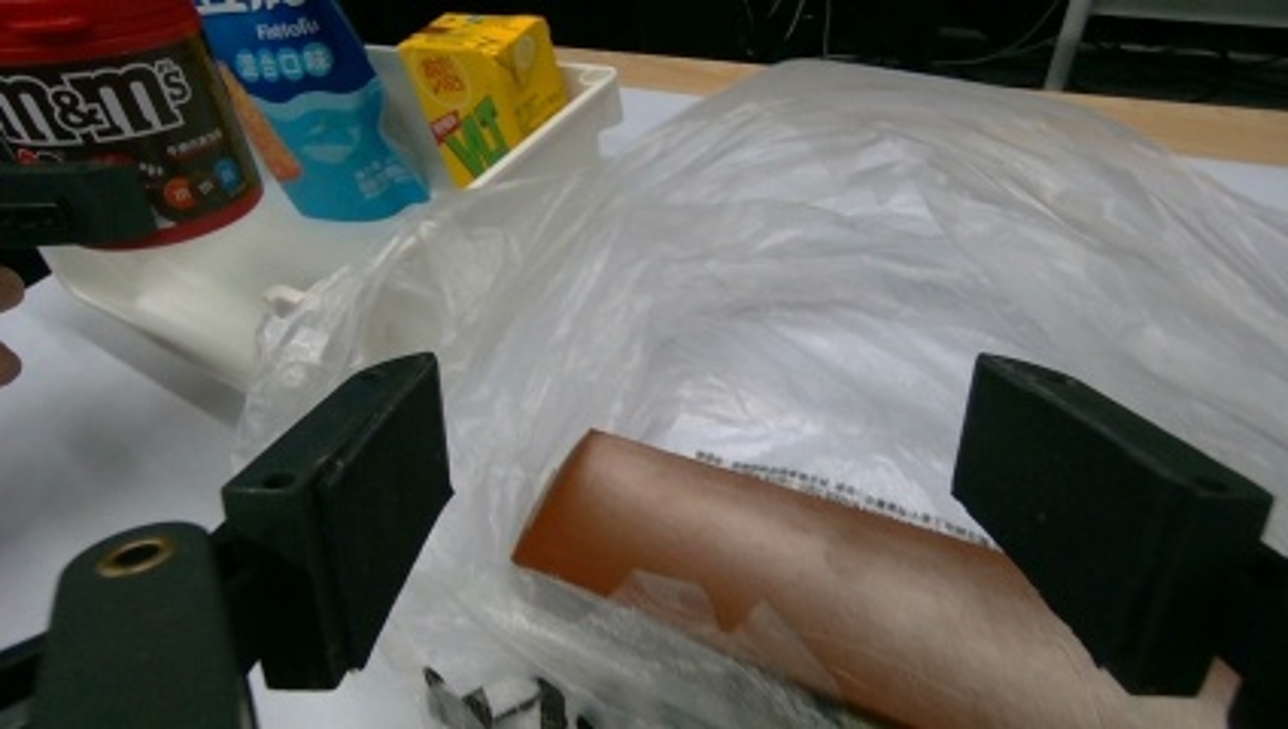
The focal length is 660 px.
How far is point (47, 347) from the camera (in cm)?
38.2
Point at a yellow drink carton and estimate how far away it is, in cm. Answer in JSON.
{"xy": [481, 65], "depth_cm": 29.9}
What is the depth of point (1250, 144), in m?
0.354
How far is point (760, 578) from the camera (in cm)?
16.1
